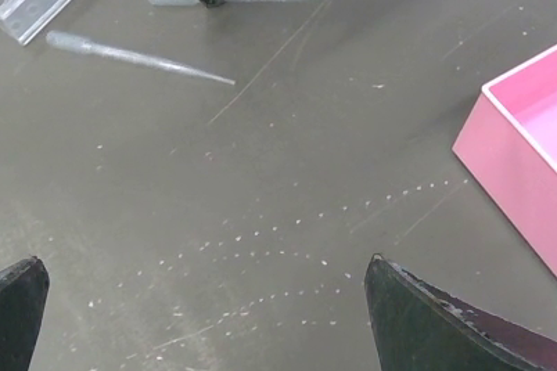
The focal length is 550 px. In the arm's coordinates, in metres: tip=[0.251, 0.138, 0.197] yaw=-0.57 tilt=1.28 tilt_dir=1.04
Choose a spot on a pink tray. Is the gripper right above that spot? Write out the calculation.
Pink tray: at (556, 133)
Going straight down, the gripper lands at: (249, 358)
Error right in the image ≈ 0.195 m
Error up in the image ≈ 0.131 m
Image right, in the arm's axes = (cos(yaw), sin(yaw)) = (cos(-0.57), sin(-0.57)) = (0.842, -0.540)
Image up, in the arm's axes = (-sin(yaw), cos(yaw)) = (0.540, 0.842)
Move = error right × image right + error up × image up = 0.195 × (0.842, -0.540) + 0.131 × (0.540, 0.842) = (0.235, 0.005) m
Goal = tip + move = (0.251, 0.138) + (0.235, 0.005) = (0.486, 0.143) m
Length of the move = √(0.235² + 0.005²) = 0.235 m
Lined up (within 0.02 m)? 0.235 ≥ 0.02, so no
